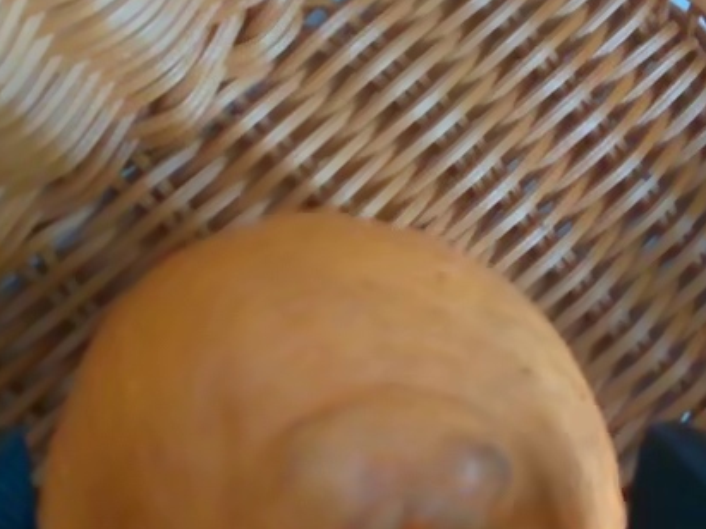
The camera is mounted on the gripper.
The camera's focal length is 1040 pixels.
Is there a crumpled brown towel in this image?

No.

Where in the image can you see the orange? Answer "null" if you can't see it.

(328, 430)

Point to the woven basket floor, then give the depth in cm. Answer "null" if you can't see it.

(517, 86), 19.5 centimeters

